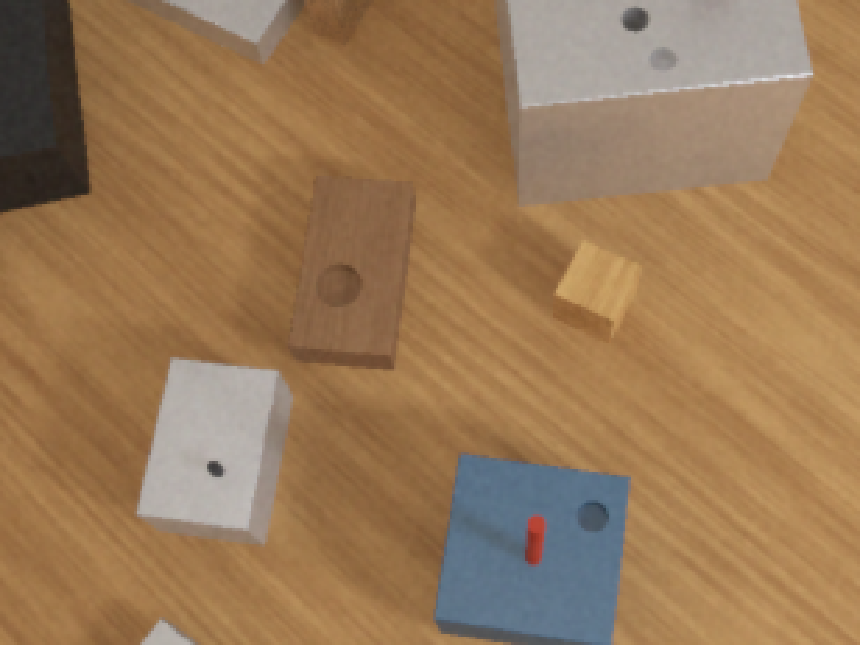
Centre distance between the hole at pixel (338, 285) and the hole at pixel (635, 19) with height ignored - 14cm
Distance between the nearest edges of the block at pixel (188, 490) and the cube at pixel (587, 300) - 11cm
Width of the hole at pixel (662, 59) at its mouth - 1cm
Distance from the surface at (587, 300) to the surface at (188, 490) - 17cm
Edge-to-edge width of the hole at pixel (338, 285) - 2cm
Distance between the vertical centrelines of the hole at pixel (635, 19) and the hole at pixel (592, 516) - 18cm
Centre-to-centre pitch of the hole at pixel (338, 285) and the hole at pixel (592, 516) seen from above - 14cm
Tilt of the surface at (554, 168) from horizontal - 90 deg
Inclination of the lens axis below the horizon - 68 deg
